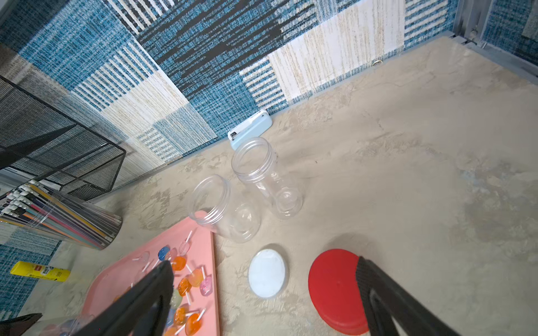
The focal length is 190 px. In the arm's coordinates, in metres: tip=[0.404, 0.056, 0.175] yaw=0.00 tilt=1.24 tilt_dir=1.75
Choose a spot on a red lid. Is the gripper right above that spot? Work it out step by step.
Red lid: at (335, 287)
Spot straight below the gripper: (327, 310)
Error right in the image ~ 0.011 m
Error up in the image ~ 0.016 m
Image right, in the arm's axes = (cos(yaw), sin(yaw)) = (cos(0.00), sin(0.00)) = (1.000, 0.000)
Image up, in the arm's axes = (-sin(yaw), cos(yaw)) = (0.000, 1.000)
Move = error right * image right + error up * image up = 0.011 * (1.000, 0.000) + 0.016 * (0.000, 1.000) = (0.011, 0.016) m
Goal = tip + move = (0.404, 0.056) + (0.011, 0.016) = (0.415, 0.072) m
Distance to move = sqrt(0.011**2 + 0.016**2) = 0.019 m
Lined up (within 0.02 m)? 0.019 < 0.02, so yes
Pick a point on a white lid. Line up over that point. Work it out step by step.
White lid: at (267, 273)
Spot straight below the gripper: (327, 310)
Error right in the image ~ -0.075 m
Error up in the image ~ 0.041 m
Image right, in the arm's axes = (cos(yaw), sin(yaw)) = (cos(0.00), sin(0.00)) = (1.000, 0.000)
Image up, in the arm's axes = (-sin(yaw), cos(yaw)) = (0.000, 1.000)
Move = error right * image right + error up * image up = -0.075 * (1.000, 0.000) + 0.041 * (0.000, 1.000) = (-0.075, 0.041) m
Goal = tip + move = (0.404, 0.056) + (-0.075, 0.041) = (0.329, 0.097) m
Distance to move = sqrt((-0.075)**2 + 0.041**2) = 0.085 m
Lined up already (within 0.02 m)? 0.085 >= 0.02, so no
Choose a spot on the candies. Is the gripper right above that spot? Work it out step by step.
Candies: at (178, 263)
Spot straight below the gripper: (327, 310)
Error right in the image ~ -0.244 m
Error up in the image ~ 0.073 m
Image right, in the arm's axes = (cos(yaw), sin(yaw)) = (cos(0.00), sin(0.00)) = (1.000, 0.000)
Image up, in the arm's axes = (-sin(yaw), cos(yaw)) = (0.000, 1.000)
Move = error right * image right + error up * image up = -0.244 * (1.000, 0.000) + 0.073 * (0.000, 1.000) = (-0.244, 0.073) m
Goal = tip + move = (0.404, 0.056) + (-0.244, 0.073) = (0.160, 0.129) m
Distance to move = sqrt((-0.244)**2 + 0.073**2) = 0.255 m
Lined up (within 0.02 m)? 0.255 >= 0.02, so no
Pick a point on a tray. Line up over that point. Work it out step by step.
Tray: at (117, 279)
Spot straight below the gripper: (327, 310)
Error right in the image ~ -0.413 m
Error up in the image ~ 0.066 m
Image right, in the arm's axes = (cos(yaw), sin(yaw)) = (cos(0.00), sin(0.00)) = (1.000, 0.000)
Image up, in the arm's axes = (-sin(yaw), cos(yaw)) = (0.000, 1.000)
Move = error right * image right + error up * image up = -0.413 * (1.000, 0.000) + 0.066 * (0.000, 1.000) = (-0.413, 0.066) m
Goal = tip + move = (0.404, 0.056) + (-0.413, 0.066) = (-0.009, 0.122) m
Distance to move = sqrt((-0.413)**2 + 0.066**2) = 0.418 m
Lined up already (within 0.02 m)? 0.418 >= 0.02, so no
